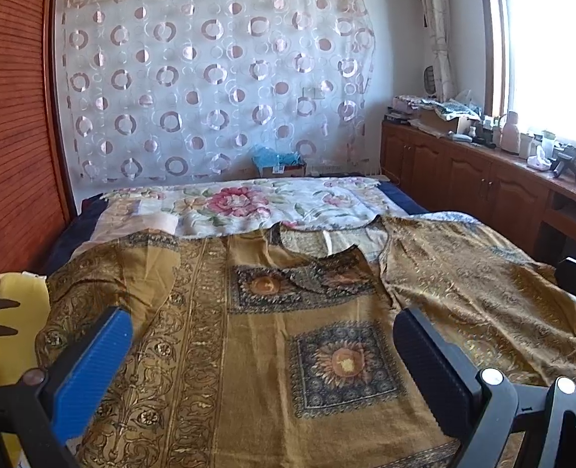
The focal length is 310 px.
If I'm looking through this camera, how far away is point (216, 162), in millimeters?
2093 millimeters
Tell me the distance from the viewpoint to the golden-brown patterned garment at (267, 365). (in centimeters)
26.5 centimeters
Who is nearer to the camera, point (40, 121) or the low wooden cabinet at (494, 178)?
Point (40, 121)
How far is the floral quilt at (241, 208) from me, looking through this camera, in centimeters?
123.8 centimeters
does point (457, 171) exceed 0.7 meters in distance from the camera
Yes
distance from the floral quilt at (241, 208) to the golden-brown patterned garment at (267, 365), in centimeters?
101.1 centimeters
